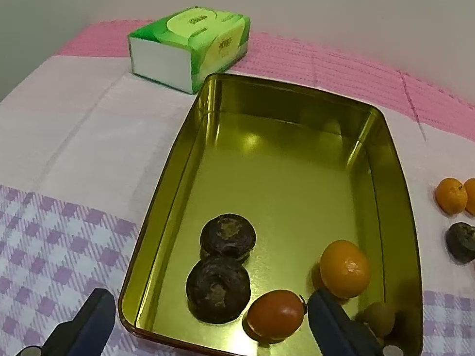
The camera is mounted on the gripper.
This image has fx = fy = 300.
Prompt: After swapping the orange @ 344,269 with the dark fruit @ 218,282, is the orange @ 344,269 on the right or left side of the dark fruit @ 218,282, as seen by the camera?
Response: left

Prompt: Suppose the robot is aiming for the orange @ 344,269 but is positioned above the dark fruit @ 218,282 by mistake. To fix this, should it move right or left?
Response: right

